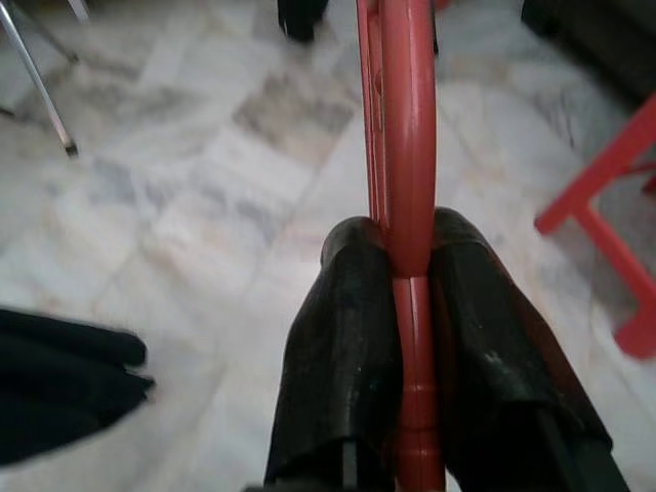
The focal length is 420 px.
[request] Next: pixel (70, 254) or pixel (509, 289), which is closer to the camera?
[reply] Pixel (509, 289)
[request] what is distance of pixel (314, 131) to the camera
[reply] 105.4 cm
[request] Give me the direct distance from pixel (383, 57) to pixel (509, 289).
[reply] 4.2 cm
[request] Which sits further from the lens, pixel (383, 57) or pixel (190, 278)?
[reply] Pixel (190, 278)
